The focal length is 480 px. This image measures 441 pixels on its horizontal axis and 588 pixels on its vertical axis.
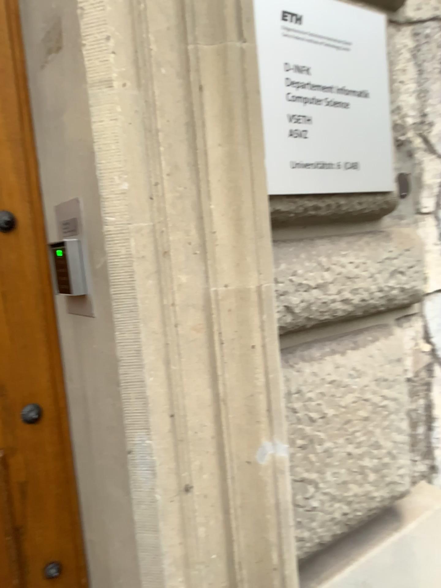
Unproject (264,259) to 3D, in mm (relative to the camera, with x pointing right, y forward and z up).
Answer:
(78, 846, 49)

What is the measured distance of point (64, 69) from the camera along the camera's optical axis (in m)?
0.83

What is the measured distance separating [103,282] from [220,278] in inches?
7.8

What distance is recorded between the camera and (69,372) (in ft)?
3.37

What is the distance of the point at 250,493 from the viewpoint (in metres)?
0.88

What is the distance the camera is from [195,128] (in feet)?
2.65

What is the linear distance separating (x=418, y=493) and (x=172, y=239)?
0.99m

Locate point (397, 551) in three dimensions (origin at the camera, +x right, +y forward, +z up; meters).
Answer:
(0.45, 1.22, -0.66)

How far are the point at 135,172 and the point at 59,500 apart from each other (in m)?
0.76

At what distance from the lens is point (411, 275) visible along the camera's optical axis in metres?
1.24

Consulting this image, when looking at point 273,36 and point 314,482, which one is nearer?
point 273,36

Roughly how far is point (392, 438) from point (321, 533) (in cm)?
30

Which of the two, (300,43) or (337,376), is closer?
(300,43)

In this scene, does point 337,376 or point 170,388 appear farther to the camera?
point 337,376

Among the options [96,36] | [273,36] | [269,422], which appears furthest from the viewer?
[273,36]

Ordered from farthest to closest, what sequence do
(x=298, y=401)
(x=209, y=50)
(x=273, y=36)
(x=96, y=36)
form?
(x=298, y=401) > (x=273, y=36) > (x=209, y=50) > (x=96, y=36)

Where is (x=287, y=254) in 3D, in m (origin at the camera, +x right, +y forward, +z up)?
(0.14, 1.02, 0.07)

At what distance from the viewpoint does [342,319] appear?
1188 mm

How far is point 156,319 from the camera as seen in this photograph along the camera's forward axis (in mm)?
799

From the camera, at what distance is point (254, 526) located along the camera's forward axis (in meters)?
0.88

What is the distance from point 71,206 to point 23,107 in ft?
0.93

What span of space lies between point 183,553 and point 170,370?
1.08 ft

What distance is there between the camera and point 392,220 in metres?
1.27
